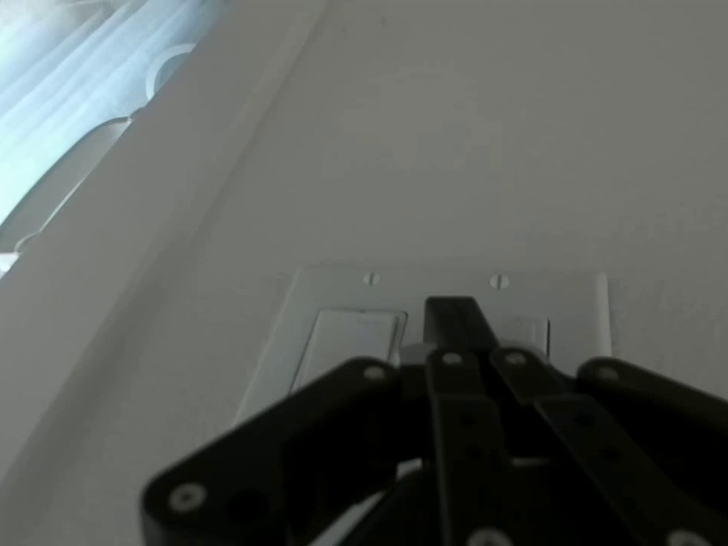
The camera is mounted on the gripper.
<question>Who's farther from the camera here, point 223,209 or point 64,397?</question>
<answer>point 223,209</answer>
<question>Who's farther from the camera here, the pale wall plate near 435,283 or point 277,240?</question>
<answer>point 277,240</answer>
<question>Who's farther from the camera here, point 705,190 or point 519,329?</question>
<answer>point 705,190</answer>
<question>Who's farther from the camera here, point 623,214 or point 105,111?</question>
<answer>point 105,111</answer>
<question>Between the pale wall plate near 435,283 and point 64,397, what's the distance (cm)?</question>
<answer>14.2 cm</answer>
